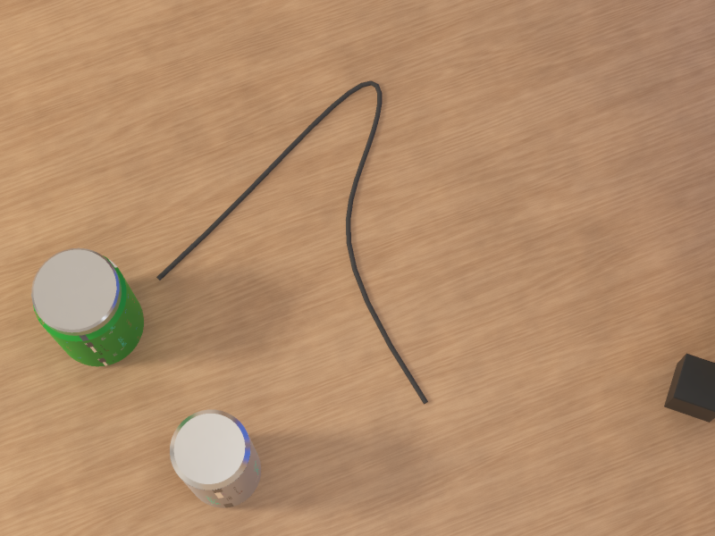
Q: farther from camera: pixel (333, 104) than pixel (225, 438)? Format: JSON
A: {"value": true}
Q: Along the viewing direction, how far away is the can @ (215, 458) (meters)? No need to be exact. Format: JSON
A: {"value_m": 1.1}
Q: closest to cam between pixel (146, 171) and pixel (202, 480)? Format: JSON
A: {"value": "pixel (202, 480)"}
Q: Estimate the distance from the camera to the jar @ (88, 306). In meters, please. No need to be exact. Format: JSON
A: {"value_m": 1.2}
